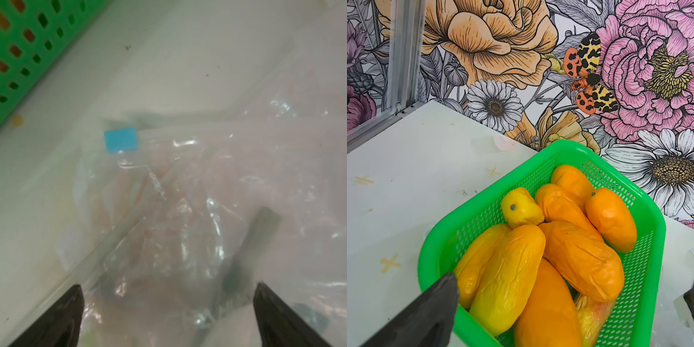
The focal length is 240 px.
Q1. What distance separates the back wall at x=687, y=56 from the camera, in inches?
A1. The back wall at x=687, y=56 sits about 14.7 inches away.

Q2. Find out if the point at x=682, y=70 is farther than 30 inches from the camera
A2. No

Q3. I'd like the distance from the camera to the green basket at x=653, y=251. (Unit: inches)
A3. Around 14.3 inches.

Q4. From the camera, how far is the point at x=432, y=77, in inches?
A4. Roughly 21.5 inches.

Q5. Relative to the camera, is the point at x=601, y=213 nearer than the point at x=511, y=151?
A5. Yes

